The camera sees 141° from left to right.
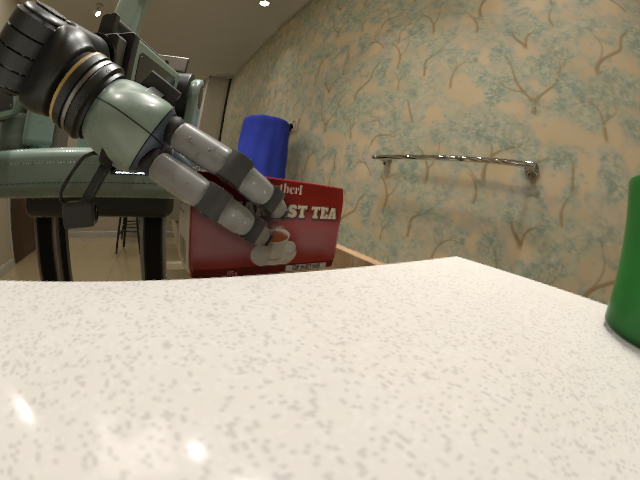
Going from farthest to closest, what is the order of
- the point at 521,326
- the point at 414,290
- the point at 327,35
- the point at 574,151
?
the point at 327,35 → the point at 574,151 → the point at 414,290 → the point at 521,326

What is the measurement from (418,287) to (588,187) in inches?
27.78

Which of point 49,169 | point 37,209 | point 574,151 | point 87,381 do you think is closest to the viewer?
point 87,381

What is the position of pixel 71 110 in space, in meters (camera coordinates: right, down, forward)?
(-0.151, -0.079, 0.092)

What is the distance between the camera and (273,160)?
138.8 cm

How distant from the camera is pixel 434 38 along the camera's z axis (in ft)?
2.445

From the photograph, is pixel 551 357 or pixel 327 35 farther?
pixel 327 35

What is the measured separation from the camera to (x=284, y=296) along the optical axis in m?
0.112

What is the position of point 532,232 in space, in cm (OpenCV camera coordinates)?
(58.9, -2.1, 55.5)

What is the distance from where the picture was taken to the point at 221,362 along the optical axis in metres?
0.061

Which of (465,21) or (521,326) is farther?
(465,21)

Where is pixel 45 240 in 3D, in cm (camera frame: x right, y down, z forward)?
(-75.8, 0.1, 43.1)

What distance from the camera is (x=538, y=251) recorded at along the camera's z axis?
0.539 metres

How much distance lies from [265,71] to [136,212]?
7.383 ft

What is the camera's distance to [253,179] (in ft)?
0.487

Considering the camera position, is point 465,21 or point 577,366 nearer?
point 577,366

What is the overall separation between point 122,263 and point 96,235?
1.540 meters

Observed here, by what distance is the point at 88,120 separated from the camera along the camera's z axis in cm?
10.2

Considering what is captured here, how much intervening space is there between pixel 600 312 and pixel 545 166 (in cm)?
62.8

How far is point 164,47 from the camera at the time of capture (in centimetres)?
213.6

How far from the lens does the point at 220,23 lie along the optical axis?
71.77 inches

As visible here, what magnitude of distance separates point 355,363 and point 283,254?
15.2cm

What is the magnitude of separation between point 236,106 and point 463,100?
9.751 ft
